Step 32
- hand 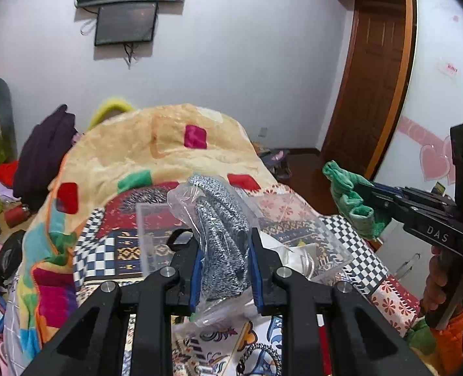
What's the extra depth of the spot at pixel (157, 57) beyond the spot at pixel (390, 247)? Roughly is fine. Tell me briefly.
44 cm farther.
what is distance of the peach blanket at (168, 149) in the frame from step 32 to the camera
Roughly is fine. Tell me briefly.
61 cm, roughly.
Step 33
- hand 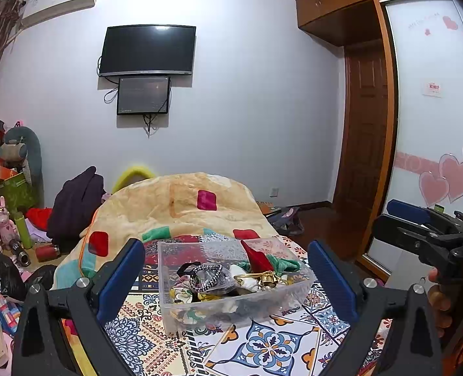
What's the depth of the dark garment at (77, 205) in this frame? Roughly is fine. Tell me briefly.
Roughly 65 cm.
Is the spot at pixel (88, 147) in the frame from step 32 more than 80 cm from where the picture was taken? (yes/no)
No.
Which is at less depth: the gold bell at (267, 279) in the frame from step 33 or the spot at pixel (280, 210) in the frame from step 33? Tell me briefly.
The gold bell at (267, 279) in the frame from step 33, by the look of it.
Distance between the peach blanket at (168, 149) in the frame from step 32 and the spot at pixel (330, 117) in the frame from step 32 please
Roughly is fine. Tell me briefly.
Straight line: 207 cm.
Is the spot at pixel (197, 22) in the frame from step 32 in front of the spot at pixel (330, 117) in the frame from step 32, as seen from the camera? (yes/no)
Yes.
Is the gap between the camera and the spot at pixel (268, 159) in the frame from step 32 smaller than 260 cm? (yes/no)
Yes.
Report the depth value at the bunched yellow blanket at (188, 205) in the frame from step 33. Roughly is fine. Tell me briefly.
Roughly 79 cm from the viewpoint.
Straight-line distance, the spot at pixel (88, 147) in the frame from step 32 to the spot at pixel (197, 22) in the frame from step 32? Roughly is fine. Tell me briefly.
Somewhere around 115 cm.
